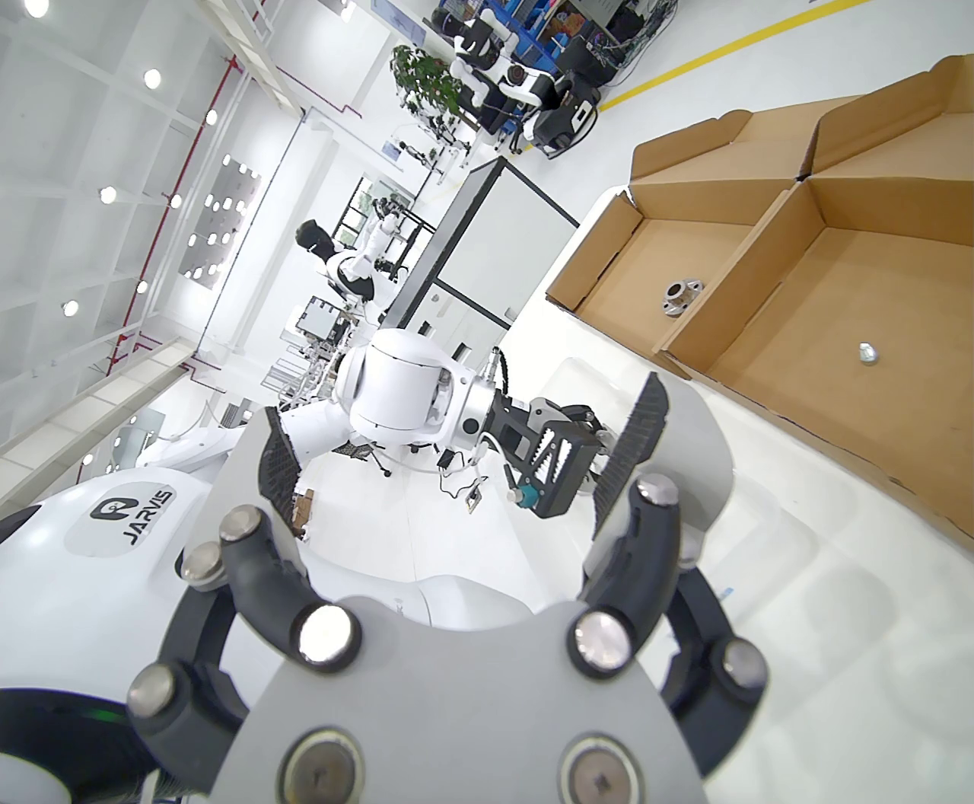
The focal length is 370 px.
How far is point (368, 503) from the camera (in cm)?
340.0
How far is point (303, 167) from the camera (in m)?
4.155
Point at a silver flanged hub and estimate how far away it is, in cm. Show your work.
Pixel: (678, 297)
Edge pixels: (665, 312), (693, 279)
Size in pixels = sqrt((693 - 665)**2 + (312 - 279)**2) = 43 px
True size ~ 5.4 cm
Distance from the camera = focal length * true size / size in pixels = 370 * 5.4 / 43 = 46.5 cm
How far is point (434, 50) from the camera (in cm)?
318.0
